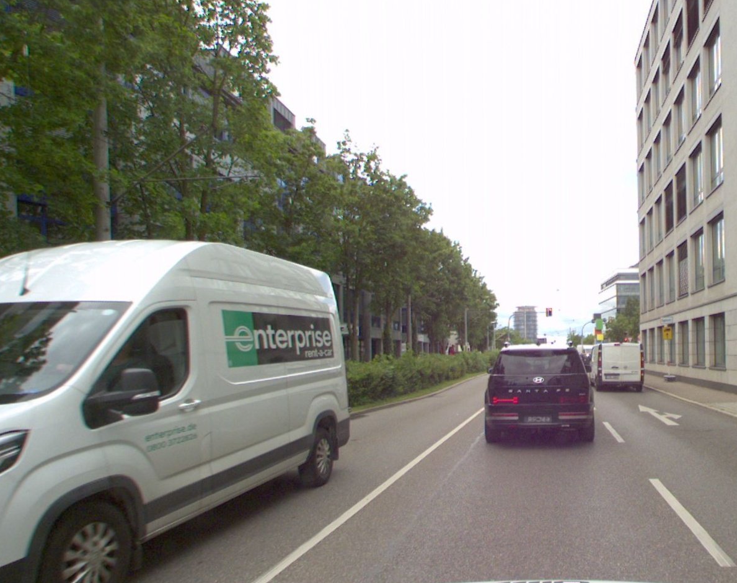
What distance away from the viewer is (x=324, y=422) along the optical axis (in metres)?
7.78

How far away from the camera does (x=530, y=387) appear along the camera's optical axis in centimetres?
873

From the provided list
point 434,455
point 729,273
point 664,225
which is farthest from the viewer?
point 664,225

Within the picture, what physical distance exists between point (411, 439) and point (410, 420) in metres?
3.56

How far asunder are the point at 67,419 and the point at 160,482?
98cm

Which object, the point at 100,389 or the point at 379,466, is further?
the point at 379,466

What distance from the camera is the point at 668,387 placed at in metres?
21.5

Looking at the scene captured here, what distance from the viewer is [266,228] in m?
26.6

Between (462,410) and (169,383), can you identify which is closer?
(169,383)

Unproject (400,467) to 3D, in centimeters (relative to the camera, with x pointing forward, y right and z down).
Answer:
(834, 46, 240)

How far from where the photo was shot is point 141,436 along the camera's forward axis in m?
4.78

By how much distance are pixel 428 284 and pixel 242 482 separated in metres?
45.3

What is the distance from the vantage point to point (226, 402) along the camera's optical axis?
5782mm

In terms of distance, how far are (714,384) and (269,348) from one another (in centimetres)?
1902

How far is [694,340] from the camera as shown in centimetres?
2299

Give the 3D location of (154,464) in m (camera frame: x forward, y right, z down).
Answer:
(4.82, -1.47, 1.25)

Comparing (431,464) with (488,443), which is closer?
(431,464)

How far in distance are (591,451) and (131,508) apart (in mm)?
6418

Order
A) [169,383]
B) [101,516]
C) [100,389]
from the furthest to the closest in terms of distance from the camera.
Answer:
[169,383] > [100,389] > [101,516]

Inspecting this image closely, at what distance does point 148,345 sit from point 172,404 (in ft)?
1.69

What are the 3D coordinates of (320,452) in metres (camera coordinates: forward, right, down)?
(7.80, -0.55, 1.99)

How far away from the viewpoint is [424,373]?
2564 centimetres

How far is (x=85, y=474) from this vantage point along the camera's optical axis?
426 cm
